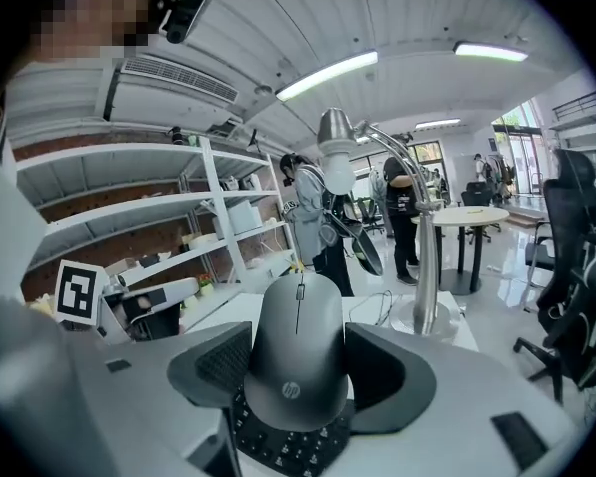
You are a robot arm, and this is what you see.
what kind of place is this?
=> It's an indoor workspace with white shelving, tables and office chairs.
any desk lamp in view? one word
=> Yes
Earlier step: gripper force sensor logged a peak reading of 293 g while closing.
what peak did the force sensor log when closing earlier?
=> The force sensor logged a peak of 293 g.
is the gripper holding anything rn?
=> Yes, it has a grey HP computer mouse between its jaws.
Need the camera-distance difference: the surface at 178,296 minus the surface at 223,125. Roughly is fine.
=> -1601 millimetres.
